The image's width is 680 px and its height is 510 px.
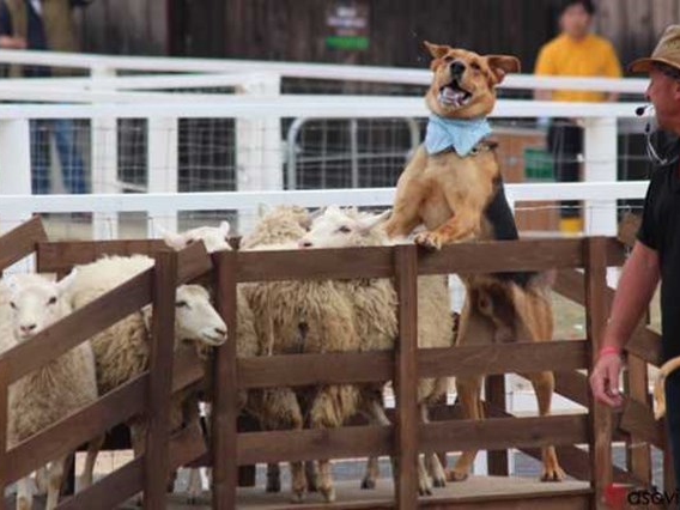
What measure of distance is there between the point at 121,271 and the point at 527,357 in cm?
160

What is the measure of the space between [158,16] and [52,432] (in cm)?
3115

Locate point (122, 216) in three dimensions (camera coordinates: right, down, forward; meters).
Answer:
(-1.37, -0.25, 28.02)

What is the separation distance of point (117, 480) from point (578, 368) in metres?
2.28

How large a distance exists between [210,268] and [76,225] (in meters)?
13.3

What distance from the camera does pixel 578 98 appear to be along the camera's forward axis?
3766 cm

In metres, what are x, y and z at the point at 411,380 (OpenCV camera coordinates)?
(0.27, 0.47, 16.59)

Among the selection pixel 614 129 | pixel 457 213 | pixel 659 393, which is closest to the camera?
pixel 659 393

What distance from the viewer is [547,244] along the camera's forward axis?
17.0m

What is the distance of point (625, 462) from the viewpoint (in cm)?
1955

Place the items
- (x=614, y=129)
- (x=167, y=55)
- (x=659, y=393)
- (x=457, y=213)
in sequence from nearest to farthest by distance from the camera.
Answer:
(x=659, y=393) < (x=457, y=213) < (x=614, y=129) < (x=167, y=55)

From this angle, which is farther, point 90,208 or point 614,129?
point 614,129

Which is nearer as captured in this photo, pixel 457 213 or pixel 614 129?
pixel 457 213

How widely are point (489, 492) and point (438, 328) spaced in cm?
98

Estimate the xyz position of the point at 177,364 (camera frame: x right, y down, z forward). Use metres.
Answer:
(-0.59, 0.40, 16.13)

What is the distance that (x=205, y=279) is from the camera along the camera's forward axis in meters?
16.2

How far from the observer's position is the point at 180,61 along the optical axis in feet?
122

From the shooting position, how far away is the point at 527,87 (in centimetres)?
3403

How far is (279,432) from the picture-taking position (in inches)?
647

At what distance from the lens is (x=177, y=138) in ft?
102

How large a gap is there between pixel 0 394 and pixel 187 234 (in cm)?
312

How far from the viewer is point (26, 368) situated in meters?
15.1

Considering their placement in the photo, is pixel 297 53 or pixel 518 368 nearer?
pixel 518 368
